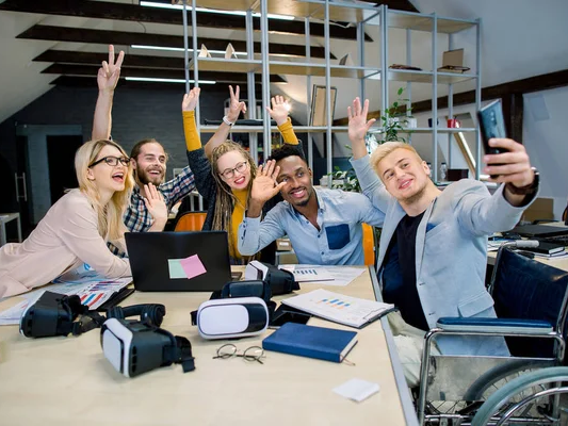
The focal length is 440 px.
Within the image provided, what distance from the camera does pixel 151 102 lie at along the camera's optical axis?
10.2 m

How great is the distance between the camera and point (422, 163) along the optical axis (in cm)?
187

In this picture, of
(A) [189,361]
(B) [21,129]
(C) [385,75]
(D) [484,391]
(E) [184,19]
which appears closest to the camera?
(A) [189,361]

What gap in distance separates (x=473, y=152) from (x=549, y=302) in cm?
635

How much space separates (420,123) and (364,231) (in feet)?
18.7

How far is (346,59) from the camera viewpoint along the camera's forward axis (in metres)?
4.59

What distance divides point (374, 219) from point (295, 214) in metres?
0.41

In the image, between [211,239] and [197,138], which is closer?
[211,239]

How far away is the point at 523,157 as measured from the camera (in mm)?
1146

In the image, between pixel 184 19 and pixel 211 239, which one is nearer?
pixel 211 239

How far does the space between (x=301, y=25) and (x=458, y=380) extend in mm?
6226

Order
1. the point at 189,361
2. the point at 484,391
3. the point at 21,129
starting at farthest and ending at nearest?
the point at 21,129 → the point at 484,391 → the point at 189,361

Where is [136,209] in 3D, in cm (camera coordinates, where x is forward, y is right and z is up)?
(255, -85, 2)

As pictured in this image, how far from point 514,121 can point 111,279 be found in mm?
5007

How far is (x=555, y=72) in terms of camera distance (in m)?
4.51

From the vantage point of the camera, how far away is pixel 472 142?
7.05 meters

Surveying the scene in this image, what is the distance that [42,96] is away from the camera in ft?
31.9

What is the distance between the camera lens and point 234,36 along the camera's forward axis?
26.0ft

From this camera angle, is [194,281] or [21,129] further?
[21,129]

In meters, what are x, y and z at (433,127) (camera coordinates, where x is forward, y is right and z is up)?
(4.92, 1.68, 0.96)

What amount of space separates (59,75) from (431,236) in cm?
951

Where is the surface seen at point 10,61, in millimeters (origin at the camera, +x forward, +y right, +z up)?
(6319, -3913, 2170)

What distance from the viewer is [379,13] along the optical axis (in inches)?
181
